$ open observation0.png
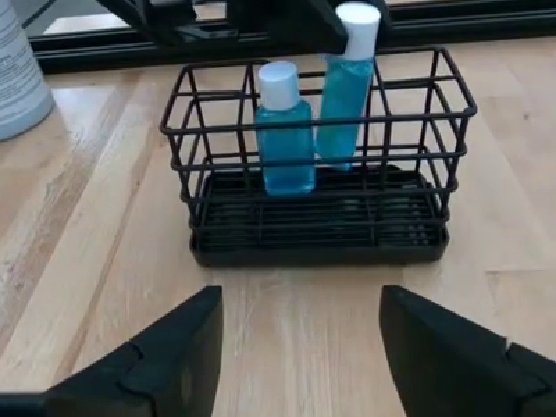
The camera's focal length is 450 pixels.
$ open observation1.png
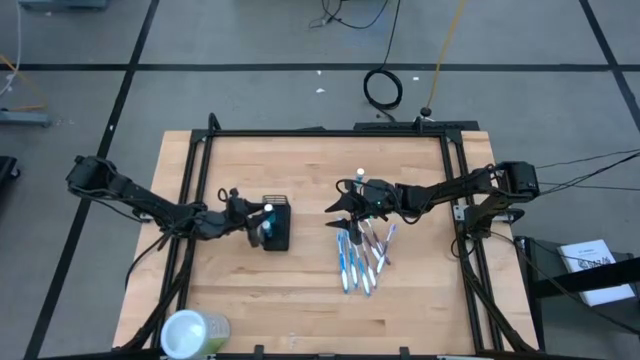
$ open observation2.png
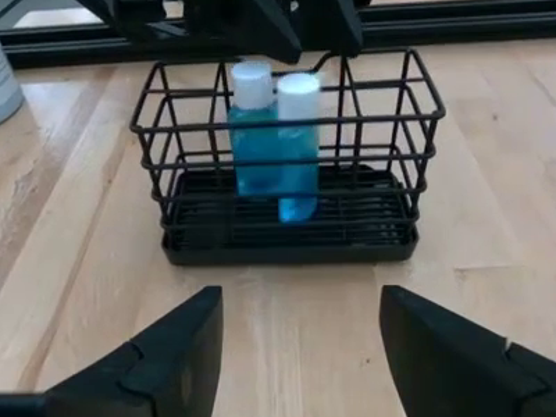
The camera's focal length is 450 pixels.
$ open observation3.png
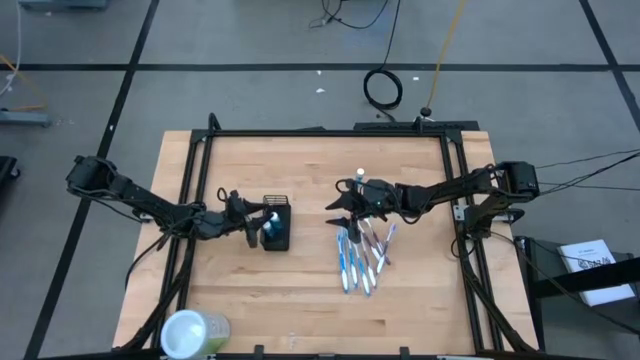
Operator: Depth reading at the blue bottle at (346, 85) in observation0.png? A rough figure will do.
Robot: That's 0.23 meters.
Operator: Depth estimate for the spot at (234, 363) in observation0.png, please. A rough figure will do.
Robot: I'd estimate 0.23 meters.
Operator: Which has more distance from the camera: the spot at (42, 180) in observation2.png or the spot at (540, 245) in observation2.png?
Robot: The spot at (42, 180) in observation2.png, it's more distant.
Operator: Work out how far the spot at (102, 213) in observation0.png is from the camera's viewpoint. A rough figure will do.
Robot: That's 0.33 meters.
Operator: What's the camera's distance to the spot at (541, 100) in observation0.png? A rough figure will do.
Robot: Looks like 0.39 meters.
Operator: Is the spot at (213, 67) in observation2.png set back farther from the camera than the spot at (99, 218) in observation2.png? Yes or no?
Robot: yes
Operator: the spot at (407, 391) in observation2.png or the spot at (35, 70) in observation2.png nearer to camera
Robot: That's the spot at (407, 391) in observation2.png.
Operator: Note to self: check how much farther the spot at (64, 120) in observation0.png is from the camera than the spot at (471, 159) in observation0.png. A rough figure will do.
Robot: Roughly 0.09 meters.
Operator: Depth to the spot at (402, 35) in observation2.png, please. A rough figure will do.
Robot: 0.49 meters, roughly.
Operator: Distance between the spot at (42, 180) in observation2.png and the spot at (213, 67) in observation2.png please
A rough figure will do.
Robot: roughly 0.22 meters
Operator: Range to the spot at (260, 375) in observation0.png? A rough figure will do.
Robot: Looks like 0.22 meters.
